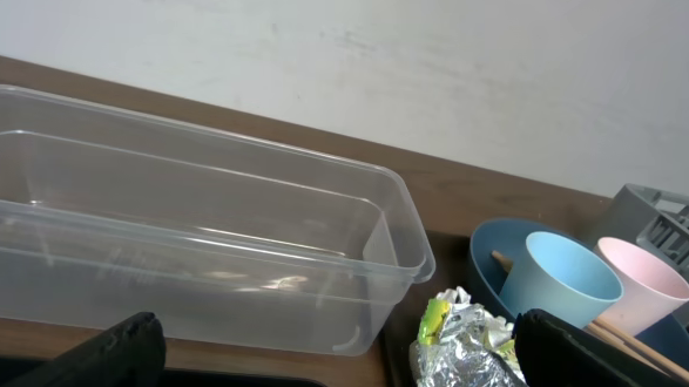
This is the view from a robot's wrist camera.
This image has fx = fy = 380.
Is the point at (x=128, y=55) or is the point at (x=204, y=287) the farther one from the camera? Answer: It's the point at (x=128, y=55).
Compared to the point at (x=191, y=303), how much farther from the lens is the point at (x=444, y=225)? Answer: 0.243 metres farther.
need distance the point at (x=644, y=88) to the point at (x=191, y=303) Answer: Around 0.729 metres.
